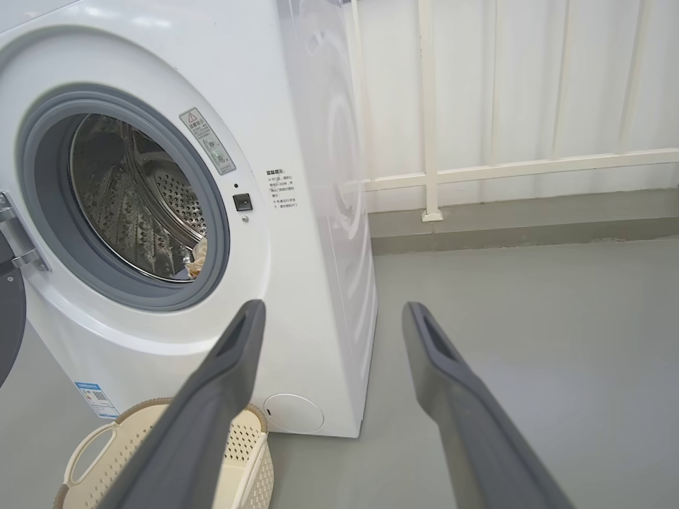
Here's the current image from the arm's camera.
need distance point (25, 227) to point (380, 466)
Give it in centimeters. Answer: approximately 66.4 centimeters
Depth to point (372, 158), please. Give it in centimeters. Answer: approximately 119.3 centimeters
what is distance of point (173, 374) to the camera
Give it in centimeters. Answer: approximately 57.5 centimeters
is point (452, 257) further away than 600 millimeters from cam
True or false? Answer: true
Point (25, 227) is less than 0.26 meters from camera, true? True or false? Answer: false
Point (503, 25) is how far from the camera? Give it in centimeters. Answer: approximately 98.8 centimeters
